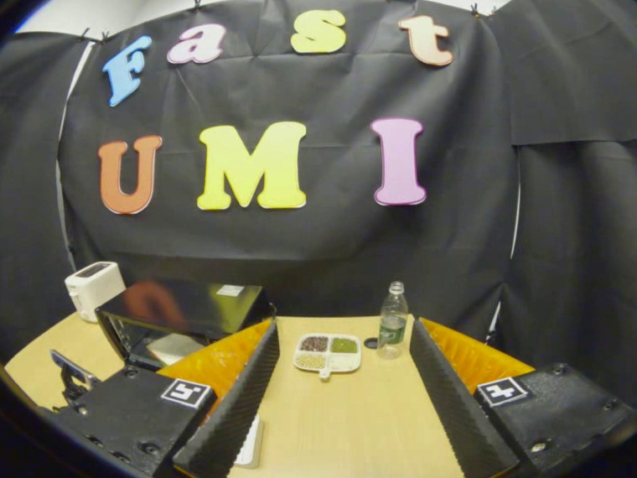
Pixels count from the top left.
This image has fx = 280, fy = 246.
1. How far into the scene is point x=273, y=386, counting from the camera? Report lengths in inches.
19.2in
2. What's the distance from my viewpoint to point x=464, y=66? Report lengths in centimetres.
64.3cm
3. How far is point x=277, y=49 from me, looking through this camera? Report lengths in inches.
27.1in
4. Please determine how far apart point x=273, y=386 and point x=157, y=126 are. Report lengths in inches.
37.3in
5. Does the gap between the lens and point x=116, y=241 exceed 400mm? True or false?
True
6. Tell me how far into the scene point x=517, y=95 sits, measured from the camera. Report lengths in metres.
0.595m
